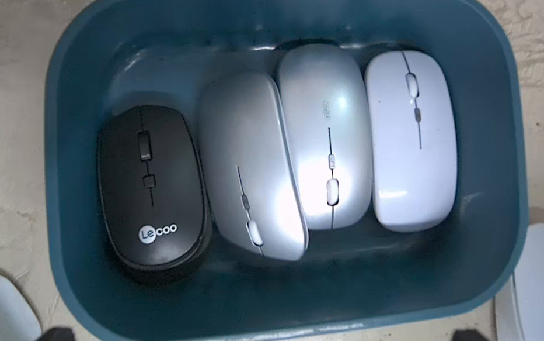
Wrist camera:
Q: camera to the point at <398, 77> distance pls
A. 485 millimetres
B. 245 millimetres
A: B
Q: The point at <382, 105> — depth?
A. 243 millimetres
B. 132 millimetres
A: A
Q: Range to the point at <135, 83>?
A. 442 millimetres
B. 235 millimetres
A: B
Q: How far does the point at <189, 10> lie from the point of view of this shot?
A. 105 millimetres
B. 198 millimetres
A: B
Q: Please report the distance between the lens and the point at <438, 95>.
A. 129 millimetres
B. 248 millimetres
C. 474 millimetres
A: B
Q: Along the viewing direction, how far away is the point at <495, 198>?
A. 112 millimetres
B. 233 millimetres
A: B
